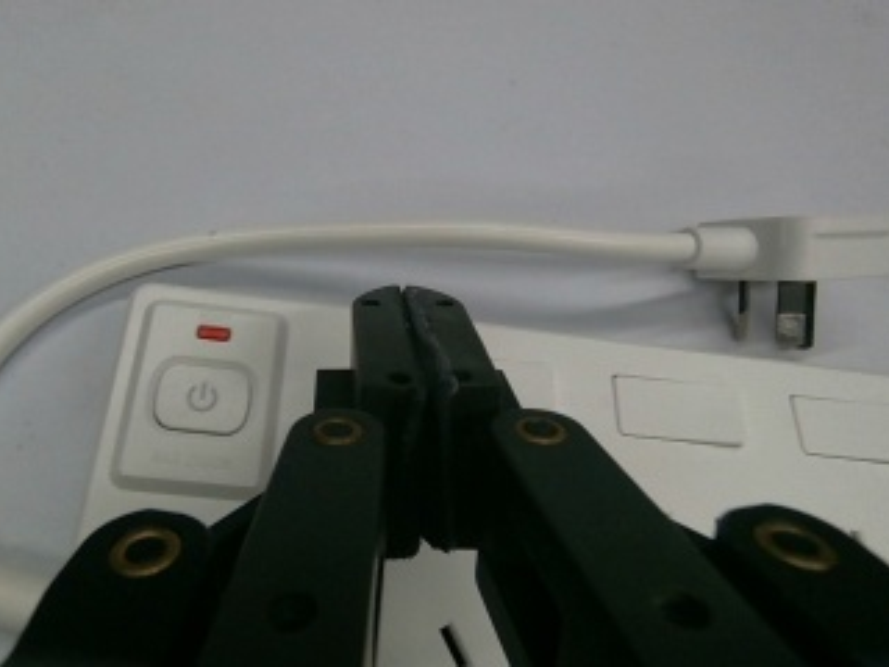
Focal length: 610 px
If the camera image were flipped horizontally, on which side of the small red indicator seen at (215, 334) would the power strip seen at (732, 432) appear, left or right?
Left.
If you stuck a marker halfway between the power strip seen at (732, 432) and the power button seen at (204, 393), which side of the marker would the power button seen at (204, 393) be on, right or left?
Left.
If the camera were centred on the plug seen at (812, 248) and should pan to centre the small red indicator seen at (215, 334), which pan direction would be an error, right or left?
Right.
